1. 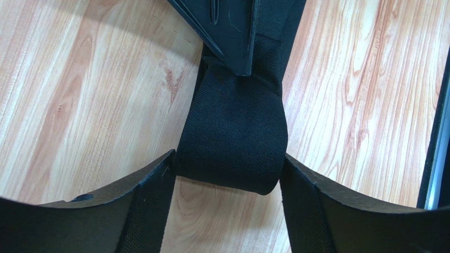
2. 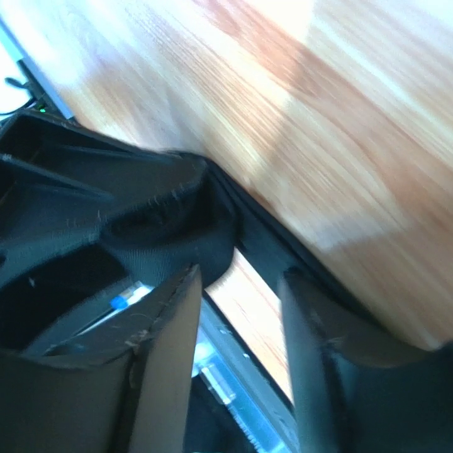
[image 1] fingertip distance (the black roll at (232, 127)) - 31 mm.
